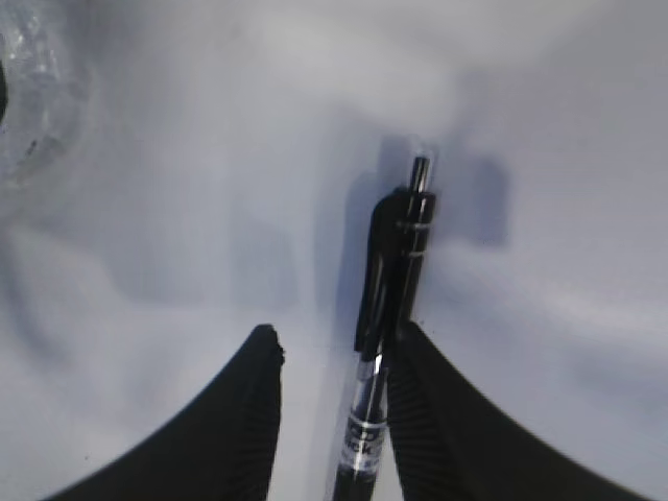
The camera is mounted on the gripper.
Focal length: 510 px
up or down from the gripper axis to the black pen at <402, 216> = Up.
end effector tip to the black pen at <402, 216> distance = 0.04 metres.
